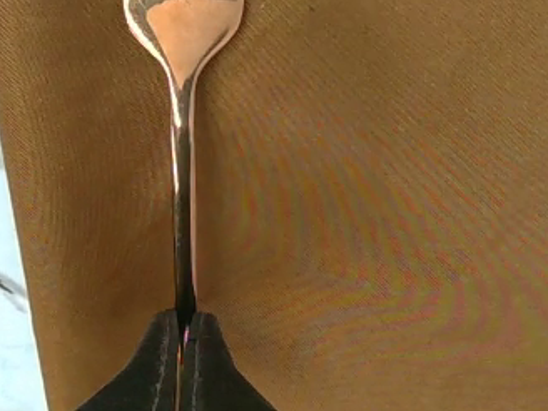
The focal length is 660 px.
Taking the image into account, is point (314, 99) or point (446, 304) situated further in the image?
point (446, 304)

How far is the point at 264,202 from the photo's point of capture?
147 mm

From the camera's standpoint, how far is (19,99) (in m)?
0.133

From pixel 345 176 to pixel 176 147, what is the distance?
0.123 ft

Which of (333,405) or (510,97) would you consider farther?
(333,405)

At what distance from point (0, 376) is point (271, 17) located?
0.373ft

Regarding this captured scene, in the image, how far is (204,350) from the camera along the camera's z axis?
11.5 cm

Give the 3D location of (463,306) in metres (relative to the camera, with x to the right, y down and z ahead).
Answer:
(0.046, 0.025, 0.162)

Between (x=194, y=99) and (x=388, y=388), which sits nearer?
(x=194, y=99)

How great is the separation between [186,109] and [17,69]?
0.116 ft

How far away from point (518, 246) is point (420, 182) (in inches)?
1.16

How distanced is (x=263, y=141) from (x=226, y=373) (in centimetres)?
5.6

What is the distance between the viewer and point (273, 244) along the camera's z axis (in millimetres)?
152

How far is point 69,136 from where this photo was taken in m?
0.136

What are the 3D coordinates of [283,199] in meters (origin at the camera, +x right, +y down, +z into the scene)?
(0.002, -0.001, 0.147)

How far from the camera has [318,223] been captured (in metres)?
0.150

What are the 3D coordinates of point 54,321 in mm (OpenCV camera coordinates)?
(-53, 28, 155)

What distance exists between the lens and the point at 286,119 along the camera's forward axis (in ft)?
0.459

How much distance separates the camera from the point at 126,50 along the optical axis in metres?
0.131

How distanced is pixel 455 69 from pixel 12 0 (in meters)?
0.089

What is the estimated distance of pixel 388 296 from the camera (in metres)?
0.160
